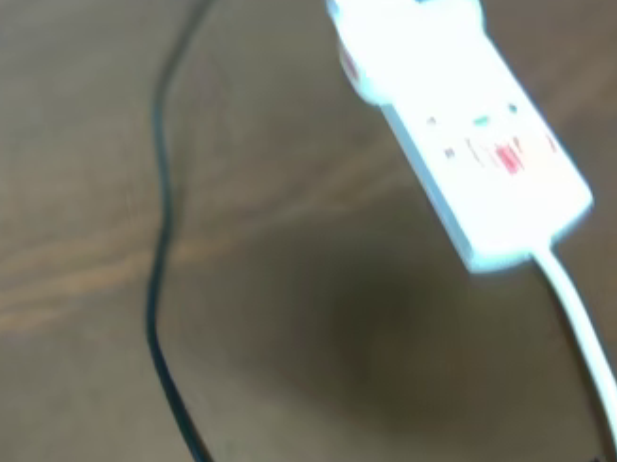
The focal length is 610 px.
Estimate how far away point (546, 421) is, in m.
0.275
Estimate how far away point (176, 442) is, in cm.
30.7
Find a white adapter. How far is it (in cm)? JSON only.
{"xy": [427, 70], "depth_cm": 30.3}
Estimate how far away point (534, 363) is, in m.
0.285
